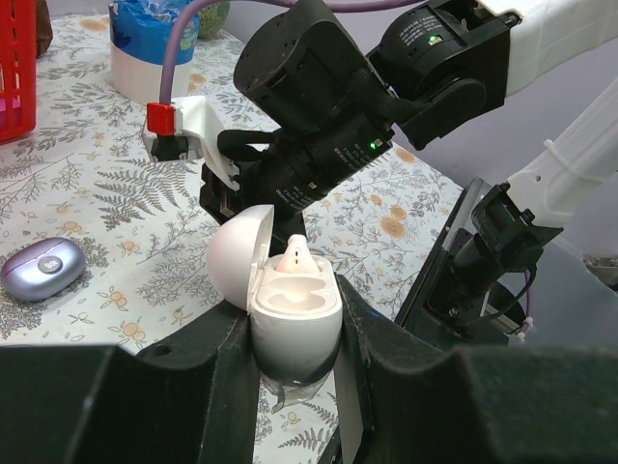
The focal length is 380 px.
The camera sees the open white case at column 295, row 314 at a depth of 9.0 centimeters.
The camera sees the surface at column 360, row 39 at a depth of 71.2 centimeters.
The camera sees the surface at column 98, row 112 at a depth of 50.3 centimeters.
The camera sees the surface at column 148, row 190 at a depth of 44.4 centimeters.
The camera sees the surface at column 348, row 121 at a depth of 25.6 centimeters.
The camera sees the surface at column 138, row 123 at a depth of 51.5 centimeters.
